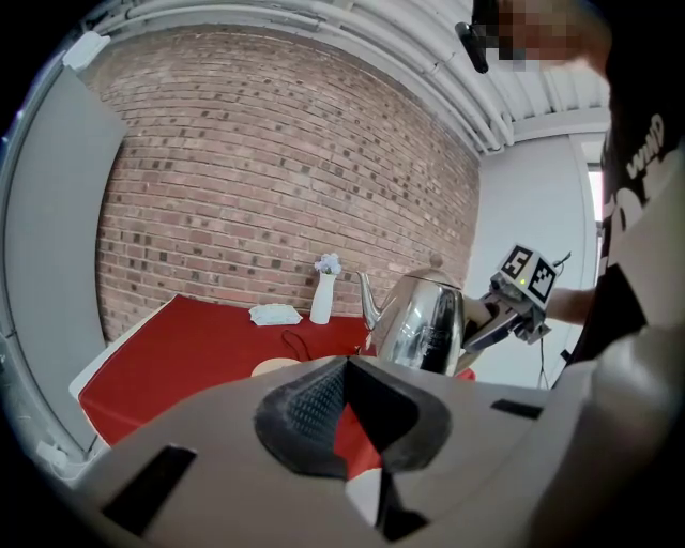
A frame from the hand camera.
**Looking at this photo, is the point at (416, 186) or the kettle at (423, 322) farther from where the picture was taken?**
the point at (416, 186)

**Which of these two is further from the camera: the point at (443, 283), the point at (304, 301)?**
the point at (304, 301)

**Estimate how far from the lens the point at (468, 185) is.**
about 126.0 cm

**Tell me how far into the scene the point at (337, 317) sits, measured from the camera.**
about 89.1 cm

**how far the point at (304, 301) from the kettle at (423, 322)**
about 70.0 cm

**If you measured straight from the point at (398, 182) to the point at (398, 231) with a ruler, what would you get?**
about 32.2 cm

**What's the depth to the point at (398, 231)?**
about 98.2 cm

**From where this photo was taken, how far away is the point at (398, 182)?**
about 92.2 cm

